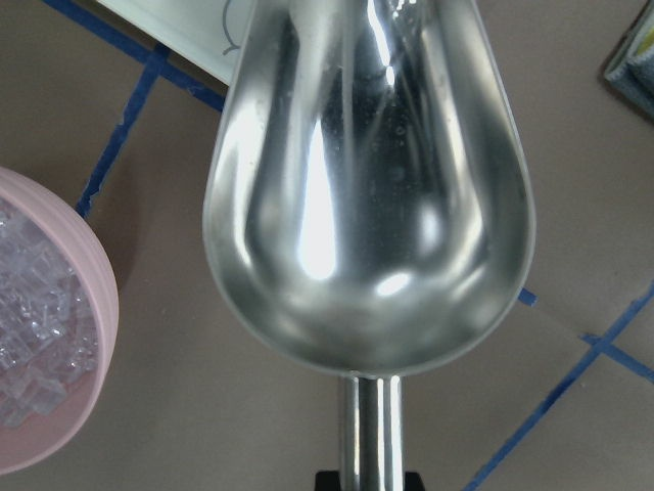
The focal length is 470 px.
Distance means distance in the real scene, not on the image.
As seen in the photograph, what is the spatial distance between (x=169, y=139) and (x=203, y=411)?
22.0 centimetres

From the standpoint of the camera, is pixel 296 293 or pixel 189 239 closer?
pixel 296 293

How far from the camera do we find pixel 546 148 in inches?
13.01

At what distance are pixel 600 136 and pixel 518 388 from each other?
207mm

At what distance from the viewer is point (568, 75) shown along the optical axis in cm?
31.5

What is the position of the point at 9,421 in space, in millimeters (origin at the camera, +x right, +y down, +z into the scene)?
(-213, 119, 314)

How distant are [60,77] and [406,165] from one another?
26.5 cm

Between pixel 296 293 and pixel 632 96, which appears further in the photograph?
pixel 632 96

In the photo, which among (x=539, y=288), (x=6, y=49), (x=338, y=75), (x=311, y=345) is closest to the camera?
(x=311, y=345)

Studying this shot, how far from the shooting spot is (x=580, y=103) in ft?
1.054

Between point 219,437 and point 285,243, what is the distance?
312mm

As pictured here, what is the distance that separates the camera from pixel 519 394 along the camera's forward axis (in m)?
0.393

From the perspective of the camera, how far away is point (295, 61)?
0.165 meters

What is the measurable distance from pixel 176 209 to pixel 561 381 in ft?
1.100

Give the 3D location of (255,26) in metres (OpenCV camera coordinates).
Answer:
(-0.027, -0.081, 0.175)

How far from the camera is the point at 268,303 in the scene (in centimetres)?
14.1

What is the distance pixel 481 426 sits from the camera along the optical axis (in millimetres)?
402

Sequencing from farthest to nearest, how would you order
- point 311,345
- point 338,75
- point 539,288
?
point 539,288, point 338,75, point 311,345

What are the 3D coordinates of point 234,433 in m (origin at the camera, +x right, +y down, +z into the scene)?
(-0.079, 0.159, 0.397)

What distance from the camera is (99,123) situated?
316mm

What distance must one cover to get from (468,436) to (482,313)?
30.1 centimetres

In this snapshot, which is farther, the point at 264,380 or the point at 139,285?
the point at 264,380

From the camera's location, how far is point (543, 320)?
37.2 cm
